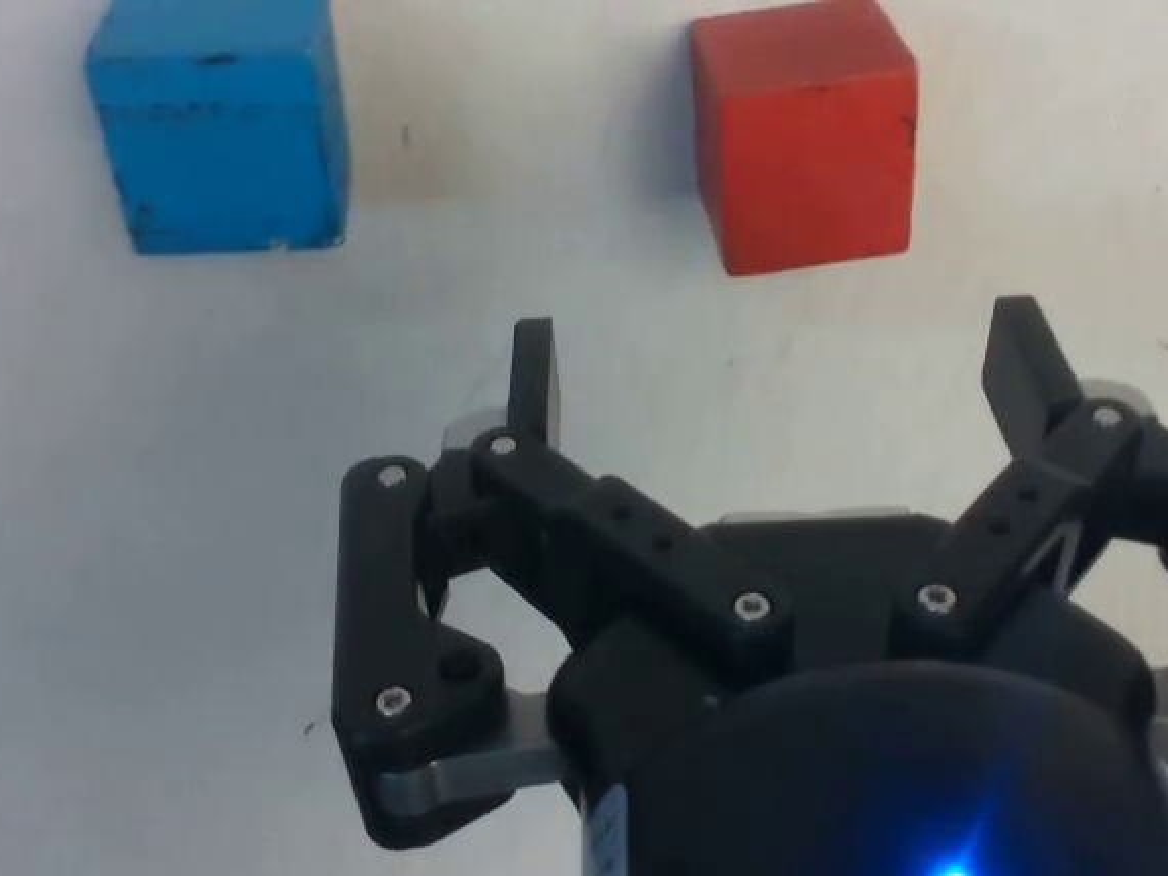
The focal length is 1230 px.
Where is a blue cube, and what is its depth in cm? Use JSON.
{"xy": [220, 102], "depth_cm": 27.7}
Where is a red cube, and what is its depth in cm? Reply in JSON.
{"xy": [807, 90], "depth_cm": 28.8}
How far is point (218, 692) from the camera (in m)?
0.474
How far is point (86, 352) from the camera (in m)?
0.373
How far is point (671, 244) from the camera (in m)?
0.369
